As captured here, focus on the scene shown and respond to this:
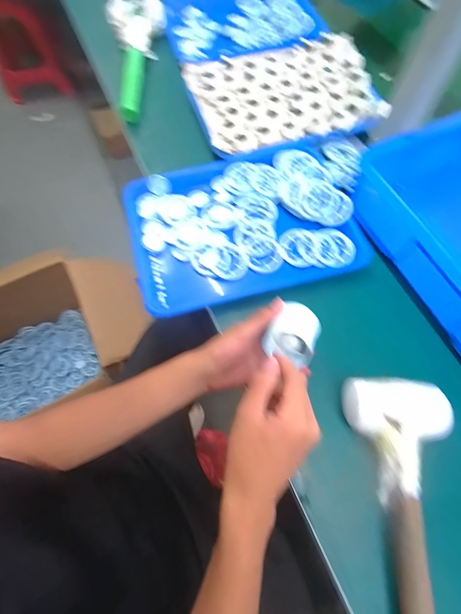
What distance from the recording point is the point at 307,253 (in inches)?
18.66

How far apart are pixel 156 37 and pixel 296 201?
527 mm

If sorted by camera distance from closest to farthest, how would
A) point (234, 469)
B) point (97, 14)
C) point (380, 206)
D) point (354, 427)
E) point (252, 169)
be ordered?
point (234, 469)
point (354, 427)
point (380, 206)
point (252, 169)
point (97, 14)

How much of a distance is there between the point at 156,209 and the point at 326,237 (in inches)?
10.95

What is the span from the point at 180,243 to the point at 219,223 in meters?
0.069

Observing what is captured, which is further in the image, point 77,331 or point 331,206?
point 77,331

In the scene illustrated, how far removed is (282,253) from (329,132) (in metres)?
0.252

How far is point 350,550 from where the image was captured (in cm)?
35.5

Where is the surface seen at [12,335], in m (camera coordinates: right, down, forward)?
(-0.742, 0.097, 1.062)

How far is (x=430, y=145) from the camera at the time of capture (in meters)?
0.472

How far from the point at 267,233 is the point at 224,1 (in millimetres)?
692

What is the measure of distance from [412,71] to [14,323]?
1203 mm

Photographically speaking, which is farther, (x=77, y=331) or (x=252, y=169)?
(x=77, y=331)

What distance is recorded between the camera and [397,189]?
0.482 metres

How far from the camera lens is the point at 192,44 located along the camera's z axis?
71.7cm

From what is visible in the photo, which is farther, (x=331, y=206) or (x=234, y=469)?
(x=331, y=206)

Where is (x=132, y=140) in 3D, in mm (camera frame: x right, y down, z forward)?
(-496, -847, 1583)

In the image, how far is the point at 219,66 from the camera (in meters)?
0.612

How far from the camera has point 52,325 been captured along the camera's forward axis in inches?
42.90

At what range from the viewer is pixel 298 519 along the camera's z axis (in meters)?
0.453

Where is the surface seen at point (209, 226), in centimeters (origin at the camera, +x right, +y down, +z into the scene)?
(-3.4, -12.8, 49.4)

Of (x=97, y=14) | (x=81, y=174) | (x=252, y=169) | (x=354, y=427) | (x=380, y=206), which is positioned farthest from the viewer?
(x=81, y=174)

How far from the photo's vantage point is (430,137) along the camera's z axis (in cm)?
46.9
